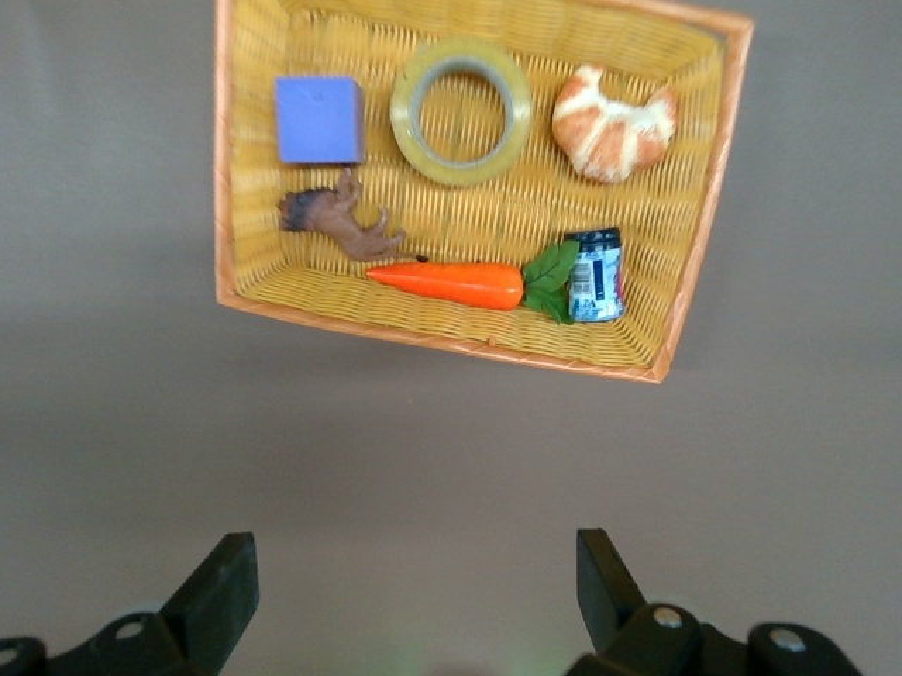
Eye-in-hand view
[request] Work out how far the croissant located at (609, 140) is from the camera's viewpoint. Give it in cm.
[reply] 43.0 cm.
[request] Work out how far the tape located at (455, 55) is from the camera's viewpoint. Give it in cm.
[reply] 42.6 cm.
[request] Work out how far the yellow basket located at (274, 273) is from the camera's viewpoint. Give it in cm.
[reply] 49.5 cm.
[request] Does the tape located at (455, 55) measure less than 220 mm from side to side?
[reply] Yes.
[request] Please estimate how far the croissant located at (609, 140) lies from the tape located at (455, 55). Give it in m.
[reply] 0.138 m.
